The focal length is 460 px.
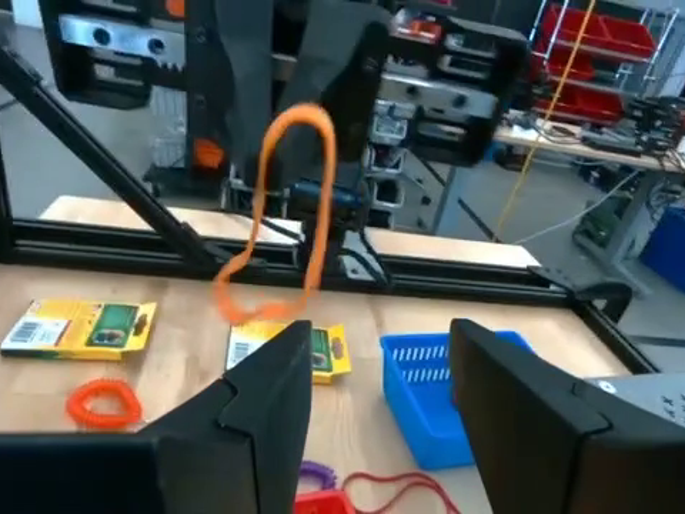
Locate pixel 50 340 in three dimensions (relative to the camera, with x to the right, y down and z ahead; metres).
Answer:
(-0.256, 0.073, 0.397)

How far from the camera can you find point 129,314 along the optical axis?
1.466ft

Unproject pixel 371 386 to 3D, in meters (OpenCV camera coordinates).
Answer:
(0.028, 0.124, 0.445)

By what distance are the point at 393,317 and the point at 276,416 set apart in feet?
1.61

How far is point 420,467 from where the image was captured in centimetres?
37.3

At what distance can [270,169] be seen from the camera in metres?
0.12

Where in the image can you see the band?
[303,157]

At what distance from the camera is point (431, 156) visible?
0.690 ft

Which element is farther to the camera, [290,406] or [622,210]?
[622,210]

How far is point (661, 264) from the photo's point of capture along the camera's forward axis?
9.713 feet

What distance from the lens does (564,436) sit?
62 mm

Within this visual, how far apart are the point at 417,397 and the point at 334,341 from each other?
0.10m

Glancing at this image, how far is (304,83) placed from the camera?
146 mm

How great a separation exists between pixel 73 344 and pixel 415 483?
313 mm

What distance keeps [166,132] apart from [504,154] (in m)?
2.79

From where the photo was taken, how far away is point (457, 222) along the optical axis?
9.898 feet

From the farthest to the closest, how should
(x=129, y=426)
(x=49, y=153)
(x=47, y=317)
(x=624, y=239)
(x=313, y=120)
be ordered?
(x=624, y=239) > (x=49, y=153) > (x=47, y=317) > (x=129, y=426) > (x=313, y=120)

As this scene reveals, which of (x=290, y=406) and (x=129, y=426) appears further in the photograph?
(x=129, y=426)
